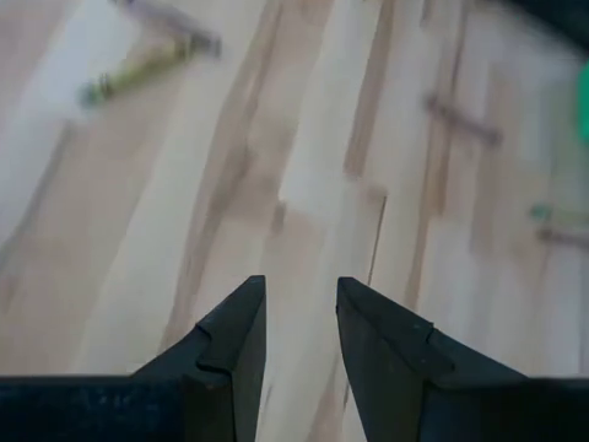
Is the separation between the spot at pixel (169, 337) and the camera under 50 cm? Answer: Yes.
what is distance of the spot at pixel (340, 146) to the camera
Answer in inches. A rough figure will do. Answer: 13 in.
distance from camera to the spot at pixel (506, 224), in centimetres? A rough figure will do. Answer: 37 cm.
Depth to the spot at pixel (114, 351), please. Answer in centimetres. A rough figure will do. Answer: 22 cm.
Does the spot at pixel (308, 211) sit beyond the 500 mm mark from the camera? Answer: No.
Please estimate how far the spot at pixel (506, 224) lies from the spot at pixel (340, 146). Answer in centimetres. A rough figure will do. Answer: 18 cm.
